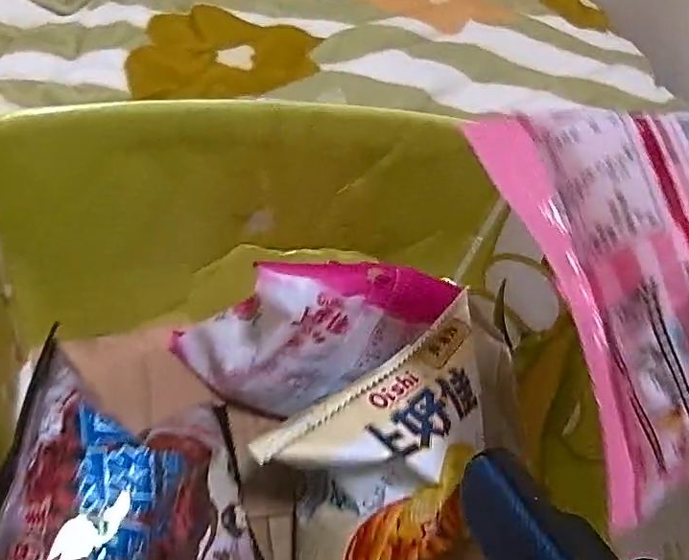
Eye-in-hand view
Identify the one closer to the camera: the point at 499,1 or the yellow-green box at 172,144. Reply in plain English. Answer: I'd say the yellow-green box at 172,144.
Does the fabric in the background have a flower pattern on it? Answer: Yes, the fabric has flowers on it.
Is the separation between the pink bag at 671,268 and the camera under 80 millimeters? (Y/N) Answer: N
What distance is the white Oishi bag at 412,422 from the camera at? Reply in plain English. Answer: The depth is 208 millimeters.
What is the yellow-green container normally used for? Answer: Holding or storing things
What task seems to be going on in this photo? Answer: Packaged items are being put into or taken out of a container.
